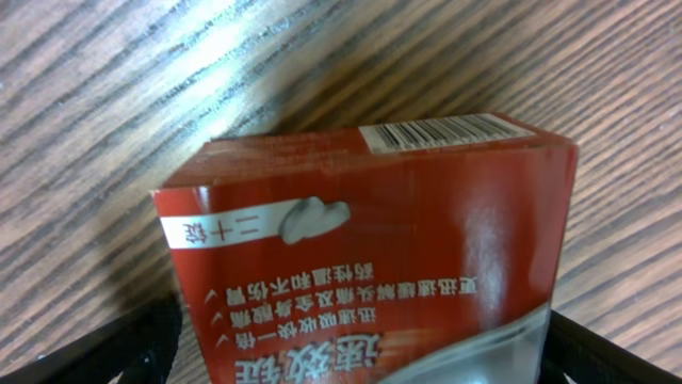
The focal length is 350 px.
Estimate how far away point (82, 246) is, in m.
0.088
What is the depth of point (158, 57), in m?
0.075
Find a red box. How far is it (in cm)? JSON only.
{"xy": [363, 238], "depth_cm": 6.2}
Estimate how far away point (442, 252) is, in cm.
6.3
